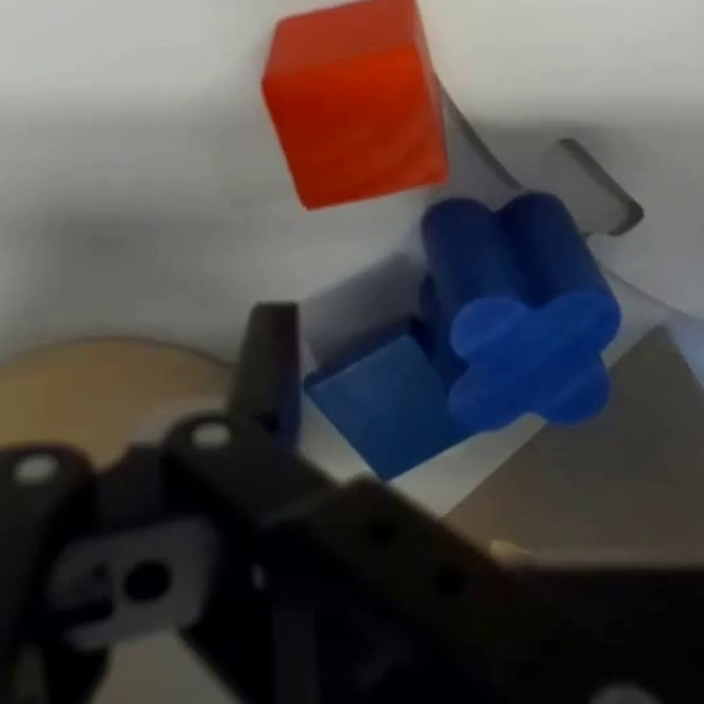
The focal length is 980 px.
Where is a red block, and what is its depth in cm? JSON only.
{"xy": [363, 119], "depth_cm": 17.7}
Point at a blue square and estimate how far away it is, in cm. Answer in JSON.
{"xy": [388, 407], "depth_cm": 22.7}
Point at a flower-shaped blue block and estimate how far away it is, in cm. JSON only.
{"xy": [535, 363], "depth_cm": 19.4}
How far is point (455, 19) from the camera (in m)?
0.201
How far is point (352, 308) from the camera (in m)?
0.234
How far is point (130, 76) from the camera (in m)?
0.199
